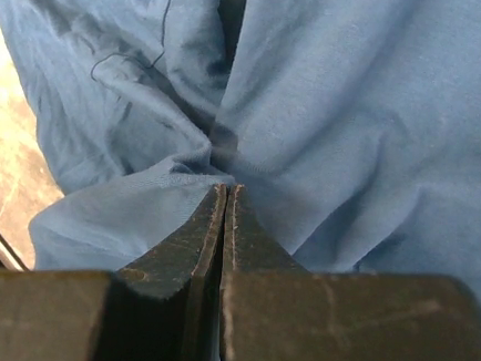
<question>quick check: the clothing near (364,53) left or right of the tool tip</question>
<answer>Right.</answer>
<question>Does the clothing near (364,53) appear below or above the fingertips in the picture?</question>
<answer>Above.</answer>
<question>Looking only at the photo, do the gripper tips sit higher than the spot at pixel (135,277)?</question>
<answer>Yes.</answer>
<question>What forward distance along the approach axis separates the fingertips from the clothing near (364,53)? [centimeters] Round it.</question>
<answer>5 cm.</answer>
